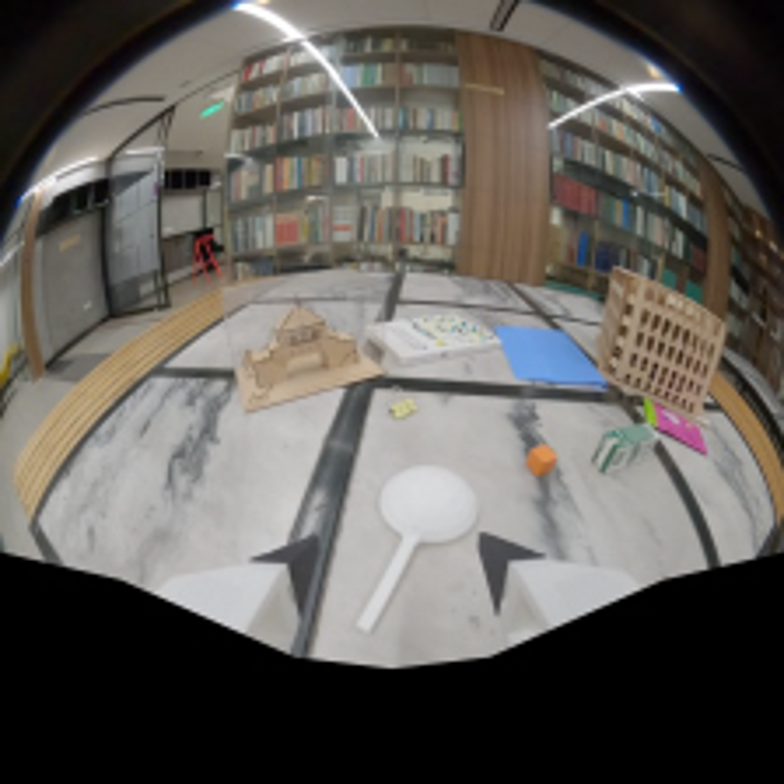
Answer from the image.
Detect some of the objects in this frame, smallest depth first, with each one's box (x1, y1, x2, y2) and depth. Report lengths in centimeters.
- white paddle: [357, 466, 480, 634]; 33.2 cm
- orange block: [528, 444, 556, 476]; 36.2 cm
- small yellow object: [388, 399, 416, 420]; 49.0 cm
- wooden castle model: [238, 304, 382, 413]; 56.4 cm
- blue folder: [497, 326, 606, 388]; 69.1 cm

